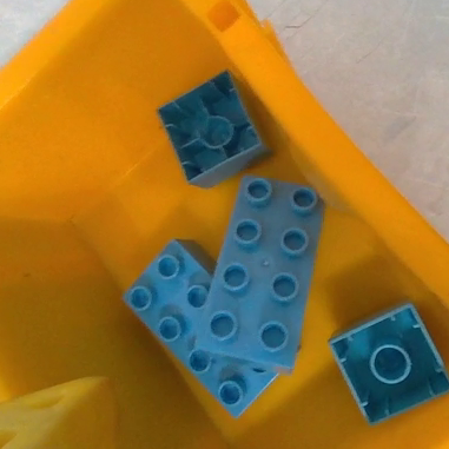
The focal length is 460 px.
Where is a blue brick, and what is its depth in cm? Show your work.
Pixel: (390, 361)
Opposite edges: (369, 320), (412, 406)
Size in pixels = sqrt((412 - 369)**2 + (406 - 320)**2) = 96 px
Real size ~ 3.2 cm
Distance = focal length * real size / size in pixels = 460 * 3.2 / 96 = 15.3 cm
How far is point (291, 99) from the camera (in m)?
0.111
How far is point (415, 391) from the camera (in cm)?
15.5
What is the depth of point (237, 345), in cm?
14.5
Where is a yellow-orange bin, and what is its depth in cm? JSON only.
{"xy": [54, 190], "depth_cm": 17.4}
